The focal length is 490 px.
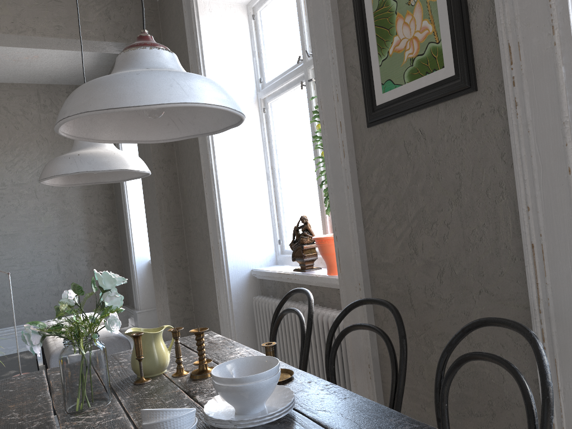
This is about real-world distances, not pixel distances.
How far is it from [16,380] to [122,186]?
4462 mm

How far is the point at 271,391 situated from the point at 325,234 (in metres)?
1.53

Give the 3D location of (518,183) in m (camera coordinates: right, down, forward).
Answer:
(0.57, -0.08, 1.33)

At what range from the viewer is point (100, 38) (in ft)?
12.7

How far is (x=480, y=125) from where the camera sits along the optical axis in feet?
4.79

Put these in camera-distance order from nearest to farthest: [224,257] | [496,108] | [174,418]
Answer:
[174,418] < [496,108] < [224,257]

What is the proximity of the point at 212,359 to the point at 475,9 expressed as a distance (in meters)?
1.50

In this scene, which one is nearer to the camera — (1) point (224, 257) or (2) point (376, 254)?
(2) point (376, 254)

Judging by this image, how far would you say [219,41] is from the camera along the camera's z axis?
340cm

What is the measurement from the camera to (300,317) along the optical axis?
206 centimetres

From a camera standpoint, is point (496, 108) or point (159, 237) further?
point (159, 237)

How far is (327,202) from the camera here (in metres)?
2.65

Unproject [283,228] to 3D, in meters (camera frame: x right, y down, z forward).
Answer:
(-0.17, 0.10, 3.47)

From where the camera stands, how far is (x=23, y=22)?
11.9 ft

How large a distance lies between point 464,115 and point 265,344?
946 millimetres

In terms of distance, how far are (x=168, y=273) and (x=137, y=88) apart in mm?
3355

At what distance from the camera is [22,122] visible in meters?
6.24

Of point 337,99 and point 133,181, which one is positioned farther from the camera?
point 133,181

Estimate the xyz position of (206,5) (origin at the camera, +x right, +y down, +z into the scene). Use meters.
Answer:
(-0.69, -1.42, 3.37)

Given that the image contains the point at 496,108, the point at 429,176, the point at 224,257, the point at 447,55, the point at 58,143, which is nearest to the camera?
the point at 496,108

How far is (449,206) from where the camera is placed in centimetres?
159

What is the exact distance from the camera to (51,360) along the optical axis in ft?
11.8

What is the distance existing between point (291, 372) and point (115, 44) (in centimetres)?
339
